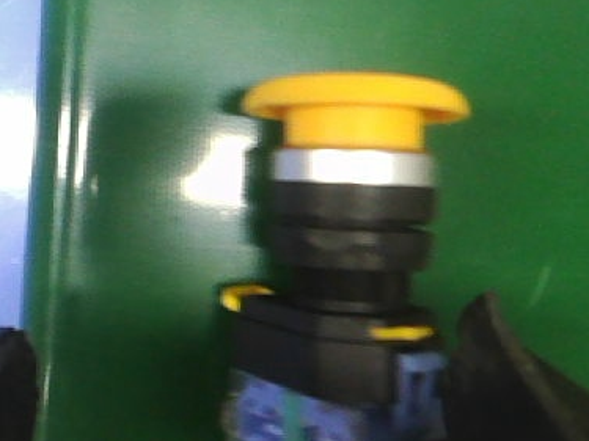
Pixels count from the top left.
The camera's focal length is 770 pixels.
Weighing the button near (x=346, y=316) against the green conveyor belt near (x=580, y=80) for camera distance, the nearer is the button.
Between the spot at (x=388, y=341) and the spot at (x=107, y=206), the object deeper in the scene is the spot at (x=107, y=206).
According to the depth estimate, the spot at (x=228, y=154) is 15.2 cm from the camera.
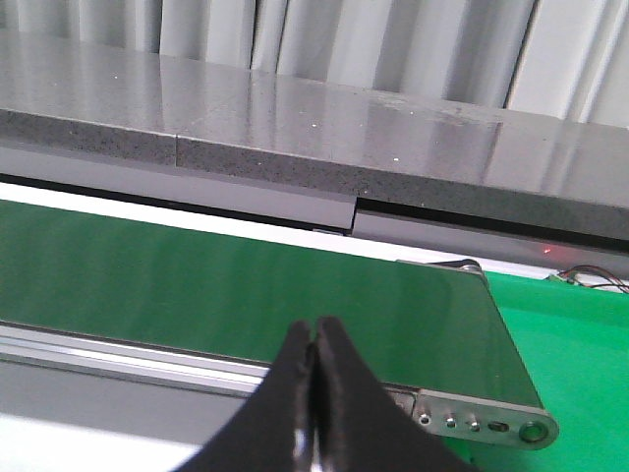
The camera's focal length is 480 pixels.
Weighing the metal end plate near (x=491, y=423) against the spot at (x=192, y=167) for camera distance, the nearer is the metal end plate near (x=491, y=423).
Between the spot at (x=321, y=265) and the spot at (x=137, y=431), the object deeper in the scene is the spot at (x=321, y=265).
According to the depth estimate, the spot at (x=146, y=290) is 32.6 cm from the camera.
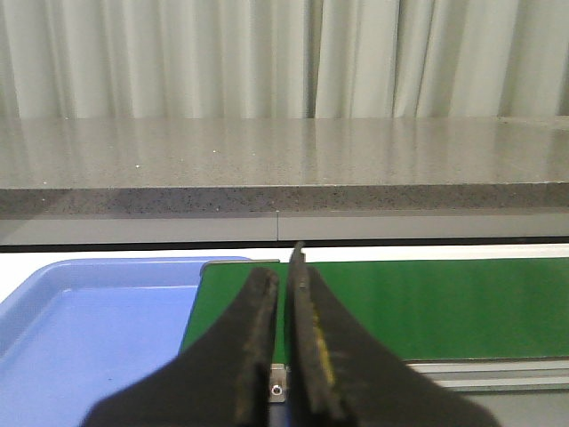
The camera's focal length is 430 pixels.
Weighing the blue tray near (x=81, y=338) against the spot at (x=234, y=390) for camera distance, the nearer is the spot at (x=234, y=390).
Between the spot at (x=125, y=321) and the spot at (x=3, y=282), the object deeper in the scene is the spot at (x=3, y=282).
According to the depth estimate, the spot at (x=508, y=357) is 30.6 cm from the camera.
